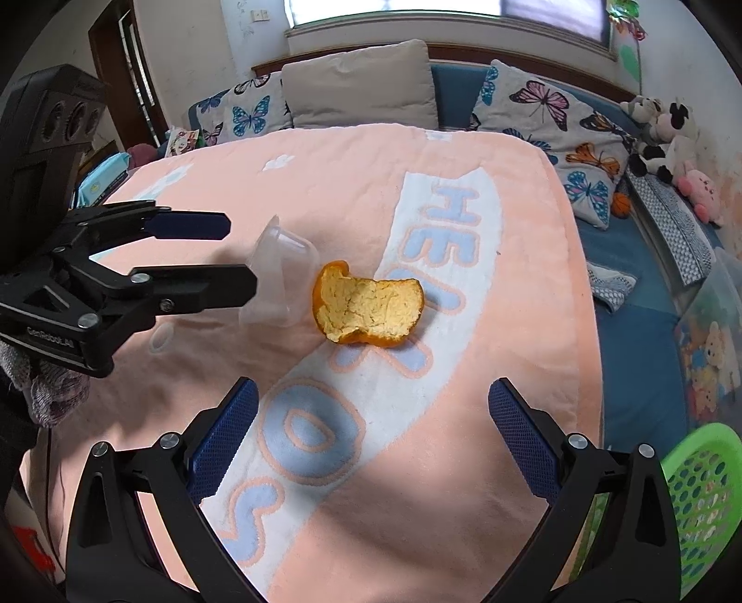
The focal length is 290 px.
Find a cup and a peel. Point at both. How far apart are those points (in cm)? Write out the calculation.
Cup: pixel (282, 279), depth ≈ 13.6 cm
Peel: pixel (368, 309), depth ≈ 15.7 cm
Difference across the image ≈ 4.5 cm
Depth difference = 15.7 - 13.6 = 2.1 cm
Total distance = √(difference across the image² + depth difference²) = √(4.5² + 2.1²) = 5.0 cm
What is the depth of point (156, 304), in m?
0.079
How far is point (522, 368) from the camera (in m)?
0.139
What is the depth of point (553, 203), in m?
0.226
